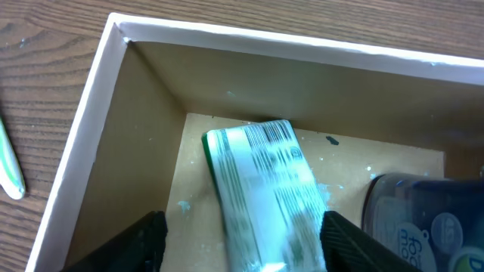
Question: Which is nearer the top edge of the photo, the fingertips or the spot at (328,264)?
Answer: the fingertips

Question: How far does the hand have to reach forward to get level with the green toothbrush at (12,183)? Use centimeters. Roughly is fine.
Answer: 7cm

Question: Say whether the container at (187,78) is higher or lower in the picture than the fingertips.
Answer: higher

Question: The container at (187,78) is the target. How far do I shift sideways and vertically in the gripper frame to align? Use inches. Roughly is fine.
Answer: left: 1in / up: 2in

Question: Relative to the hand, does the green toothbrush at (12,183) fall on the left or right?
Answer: left

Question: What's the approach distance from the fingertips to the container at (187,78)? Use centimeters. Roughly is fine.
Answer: 5cm

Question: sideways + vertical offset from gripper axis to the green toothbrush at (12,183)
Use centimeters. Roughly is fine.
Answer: left: 16cm / down: 3cm

